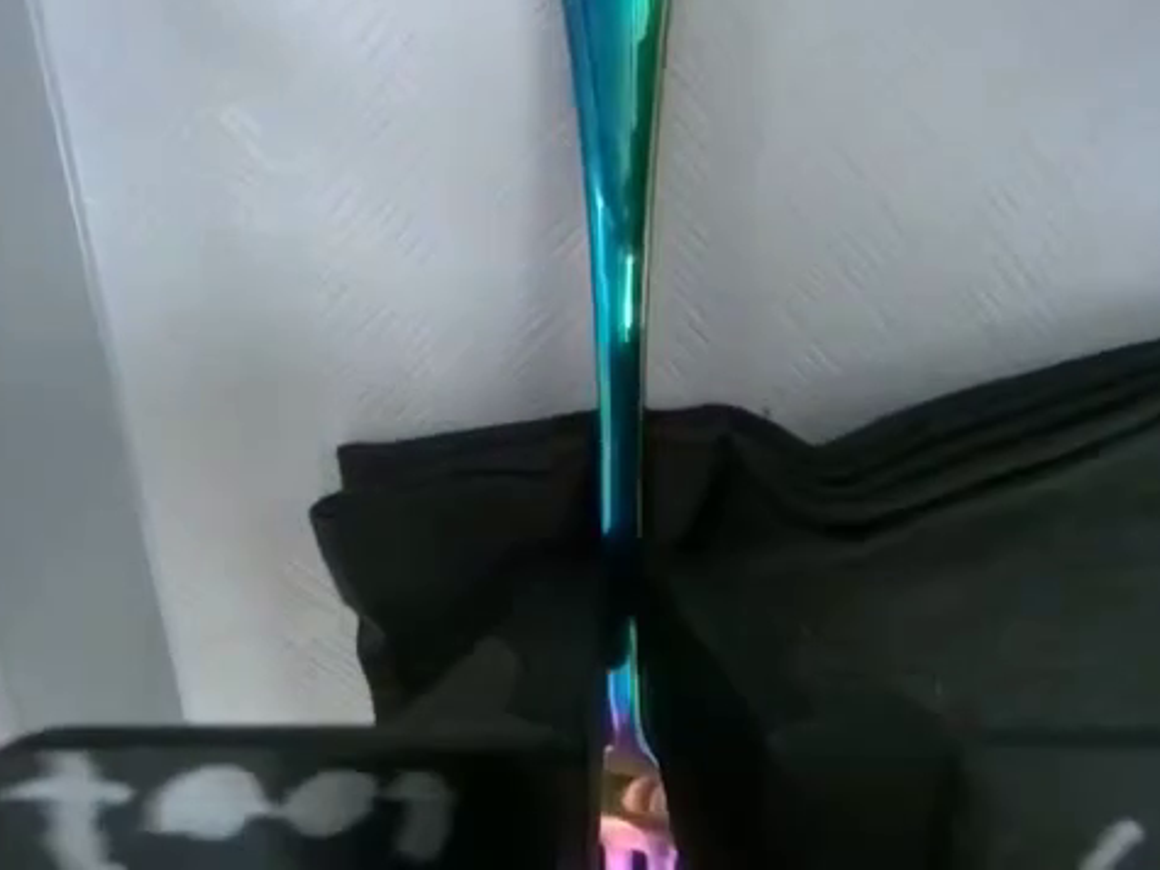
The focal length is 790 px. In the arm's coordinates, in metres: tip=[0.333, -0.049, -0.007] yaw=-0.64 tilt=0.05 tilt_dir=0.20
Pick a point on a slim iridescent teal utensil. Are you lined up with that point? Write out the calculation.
Slim iridescent teal utensil: at (614, 358)
Going straight down, the gripper lands at: (624, 547)
Error right in the picture ≈ -0.003 m
Error up in the picture ≈ 0.029 m
Picture right, in the arm's axes = (cos(yaw), sin(yaw)) = (cos(-0.64), sin(-0.64)) = (0.802, -0.597)
Picture up, in the arm's axes = (-sin(yaw), cos(yaw)) = (0.597, 0.802)
Move = error right * picture right + error up * picture up = -0.003 * (0.802, -0.597) + 0.029 * (0.597, 0.802) = (0.015, 0.025) m
Target = tip + move = (0.333, -0.049) + (0.015, 0.025) = (0.348, -0.024) m
Distance to move = sqrt(0.015^2 + 0.025^2) = 0.029 m
Lined up (within 0.02 m)? 0.029 >= 0.02, so no
